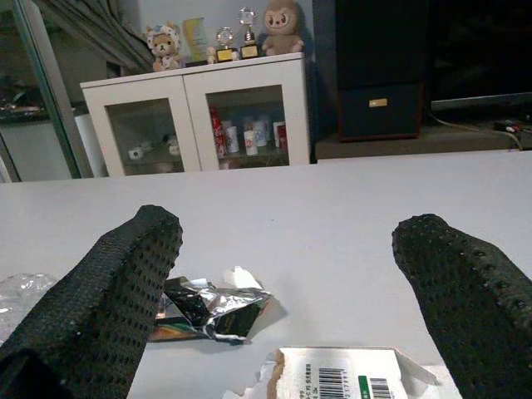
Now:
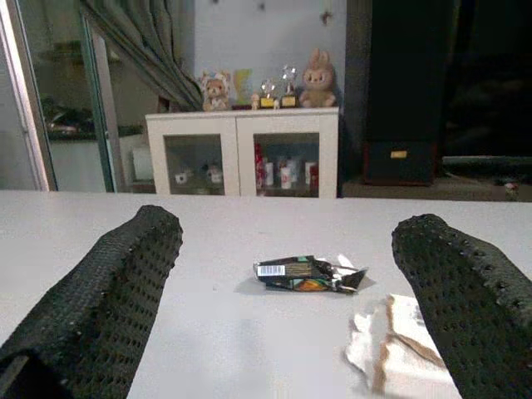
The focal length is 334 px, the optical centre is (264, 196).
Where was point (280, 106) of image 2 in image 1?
[240, 59]
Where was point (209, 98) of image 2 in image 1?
[158, 57]
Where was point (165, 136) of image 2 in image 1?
[106, 106]
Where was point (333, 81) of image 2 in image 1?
[299, 23]
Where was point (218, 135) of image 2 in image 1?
[166, 100]
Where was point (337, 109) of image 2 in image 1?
[301, 54]
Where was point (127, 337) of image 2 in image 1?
on the gripper
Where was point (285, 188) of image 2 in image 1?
[251, 154]
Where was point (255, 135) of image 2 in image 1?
[208, 95]
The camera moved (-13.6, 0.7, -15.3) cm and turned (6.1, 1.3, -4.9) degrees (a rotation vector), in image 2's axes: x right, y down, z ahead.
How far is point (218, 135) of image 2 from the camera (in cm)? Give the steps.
Same point in image 1: (166, 100)
Lens distortion: small
Without the rotation = (166, 100) rotated by (-6.1, -1.3, 4.9) degrees = (167, 129)
Parallax in x = 167 − 218 = -51 px
Pixels from centre = 167 − 264 = -97 px
Depth = (focal length × move right − pixels from centre × move ahead) ÷ parallax = (334 × (-13.6) − (-97) × (-15.3)) ÷ (-51) = (-4542.4 − 1484.1) ÷ (-51) = -6026.5 ÷ (-51) = 118.2 cm
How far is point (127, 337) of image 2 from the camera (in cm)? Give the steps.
Same point in image 1: it moves with the camera, so can't triangulate
Depth by eye ≈ 7.1 cm
